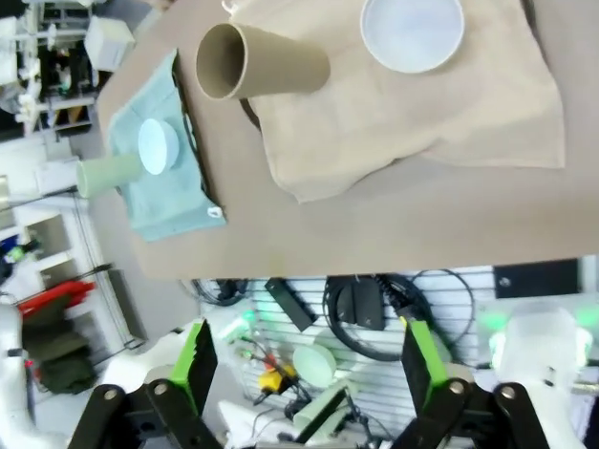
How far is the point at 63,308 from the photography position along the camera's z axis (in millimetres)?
3299

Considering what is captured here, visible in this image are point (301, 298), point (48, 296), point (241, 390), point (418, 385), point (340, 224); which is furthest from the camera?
point (48, 296)

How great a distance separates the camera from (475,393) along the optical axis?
0.296 feet

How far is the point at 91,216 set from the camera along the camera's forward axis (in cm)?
373.3

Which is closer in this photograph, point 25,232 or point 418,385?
point 418,385

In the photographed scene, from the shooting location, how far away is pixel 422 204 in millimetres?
414

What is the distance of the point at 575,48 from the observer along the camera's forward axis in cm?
24.7

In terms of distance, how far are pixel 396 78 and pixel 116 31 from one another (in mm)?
2641

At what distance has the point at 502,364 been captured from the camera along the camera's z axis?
16.77 inches

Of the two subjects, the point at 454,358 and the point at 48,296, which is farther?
the point at 48,296

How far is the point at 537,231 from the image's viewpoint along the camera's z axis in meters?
0.332

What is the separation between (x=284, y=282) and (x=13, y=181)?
4.071 meters

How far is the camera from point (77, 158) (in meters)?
3.554

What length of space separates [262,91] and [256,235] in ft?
1.013

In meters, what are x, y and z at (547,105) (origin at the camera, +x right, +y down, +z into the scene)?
(0.245, -0.119, 0.266)

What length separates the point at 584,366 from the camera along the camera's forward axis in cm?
36.3

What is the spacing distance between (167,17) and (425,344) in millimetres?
762

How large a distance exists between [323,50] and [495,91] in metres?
0.230

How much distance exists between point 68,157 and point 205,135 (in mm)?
4053

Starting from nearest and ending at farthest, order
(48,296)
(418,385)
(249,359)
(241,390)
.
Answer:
(418,385), (249,359), (241,390), (48,296)

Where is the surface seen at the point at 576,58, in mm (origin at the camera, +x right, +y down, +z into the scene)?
(293, -177, 250)

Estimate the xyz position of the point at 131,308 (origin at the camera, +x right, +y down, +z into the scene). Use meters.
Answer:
(-2.004, 0.988, 3.722)

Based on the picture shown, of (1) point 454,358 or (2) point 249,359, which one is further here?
(2) point 249,359
